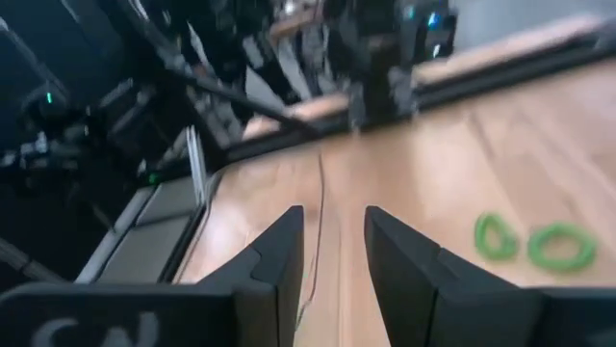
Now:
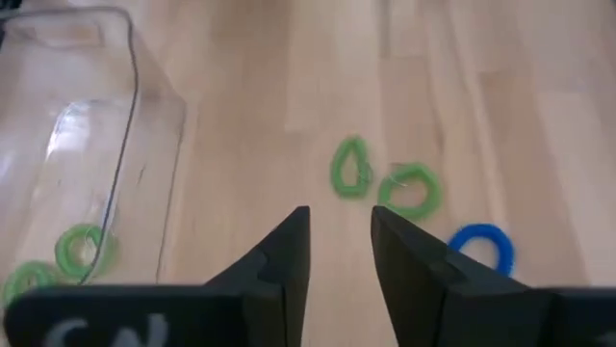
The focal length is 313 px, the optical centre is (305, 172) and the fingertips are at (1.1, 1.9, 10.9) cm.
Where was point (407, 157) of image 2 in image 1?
[543, 220]
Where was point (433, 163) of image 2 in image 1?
[571, 220]
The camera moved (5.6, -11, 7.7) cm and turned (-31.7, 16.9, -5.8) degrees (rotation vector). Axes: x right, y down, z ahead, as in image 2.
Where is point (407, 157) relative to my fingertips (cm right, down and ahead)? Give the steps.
In image 1: (543, 220)
Lens distortion: small
Corrected for the turn = (543, 220) rotated by (31.7, -16.9, 5.8) degrees = (431, 63)
Disparity in y = 63 − 157 = -94 px
Pixels from centre = 63 − 172 = -109 px
Depth = (focal length × move down − pixels from centre × move ahead) ÷ disparity = (313 × (-11) − (-109) × 7.7) ÷ (-94) = (-3443 − (-839.3)) ÷ (-94) = -2603.7 ÷ (-94) = 27.7 cm
Right of the camera = (x − centre x) × depth ÷ focal length = (407 − 305) × 27.7 ÷ 313 = 9.0 cm
Down from the camera = (y − centre y) × depth ÷ focal length = (157 − 172) × 27.7 ÷ 313 = -1.3 cm
Offset = (right, down, depth) − fingertips = (9.0, -1.3, 27.7) − (1.1, 1.9, 10.9) = (7.9, -3.2, 16.8) cm
If I closed now, would that point be between the fingertips? no
